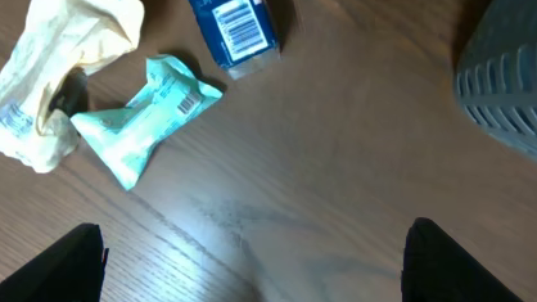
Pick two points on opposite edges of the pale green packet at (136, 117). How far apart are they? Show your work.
Actual size ≈ 11.6 cm
Endpoints: (99, 155), (186, 66)
Size in pixels = √((186 − 99)² + (155 − 66)²) = 124 px
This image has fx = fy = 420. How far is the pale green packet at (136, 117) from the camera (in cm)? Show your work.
Depth = focal length × actual size ÷ size in pixels = 420 × 11.6 ÷ 124 = 39.3 cm
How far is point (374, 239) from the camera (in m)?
0.379
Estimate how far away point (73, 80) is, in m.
0.414
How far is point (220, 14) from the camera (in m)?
0.337
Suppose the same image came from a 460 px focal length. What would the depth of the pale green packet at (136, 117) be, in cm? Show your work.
Depth = focal length × actual size ÷ size in pixels = 460 × 11.6 ÷ 124 = 43.0 cm
